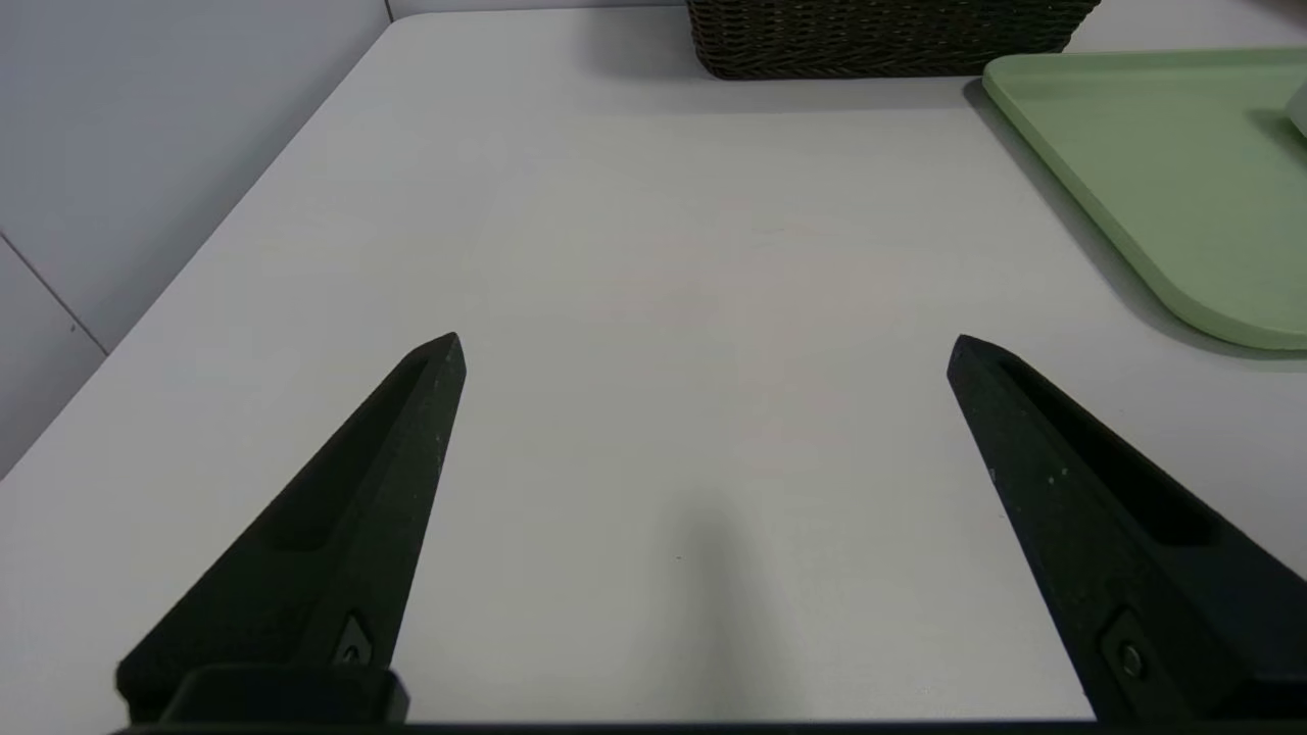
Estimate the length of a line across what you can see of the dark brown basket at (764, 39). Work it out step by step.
True size ≈ 23.7 cm
Edges: (694, 39), (1068, 39)
Size in pixels = 1068 − 694 = 374 px
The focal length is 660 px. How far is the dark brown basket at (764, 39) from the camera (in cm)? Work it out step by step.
Depth = focal length × true size / size in pixels = 660 × 23.7 / 374 = 41.8 cm
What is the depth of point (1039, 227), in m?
0.304
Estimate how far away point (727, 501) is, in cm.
20.4
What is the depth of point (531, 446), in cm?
22.2
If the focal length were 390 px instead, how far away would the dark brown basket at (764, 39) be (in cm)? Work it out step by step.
Depth = focal length × true size / size in pixels = 390 × 23.7 / 374 = 24.7 cm
